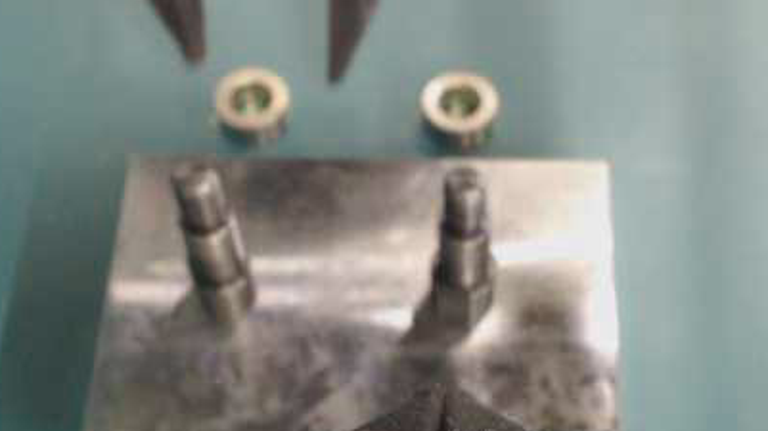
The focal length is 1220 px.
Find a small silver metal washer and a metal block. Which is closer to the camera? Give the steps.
Small silver metal washer: at (251, 96), depth ~ 40.7 cm
Metal block: at (196, 393), depth ~ 33.4 cm
Comparison: 33.4 < 40.7
Closer to the camera: metal block
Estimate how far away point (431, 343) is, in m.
0.34
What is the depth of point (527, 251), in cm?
35.5
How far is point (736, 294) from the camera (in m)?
0.37
